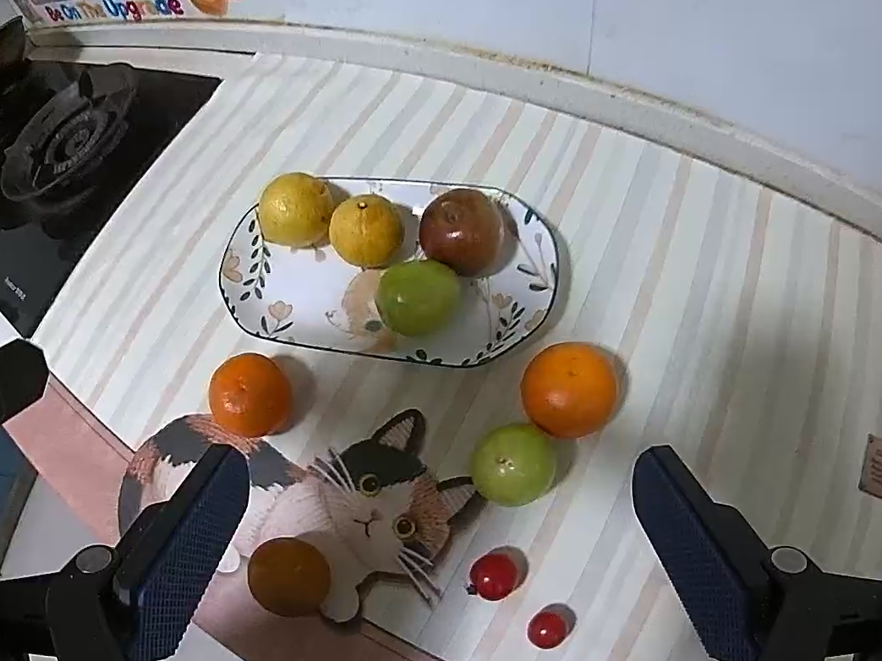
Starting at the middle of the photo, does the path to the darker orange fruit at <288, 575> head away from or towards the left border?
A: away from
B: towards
B
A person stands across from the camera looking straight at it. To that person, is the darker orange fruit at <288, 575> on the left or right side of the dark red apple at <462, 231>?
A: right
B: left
A
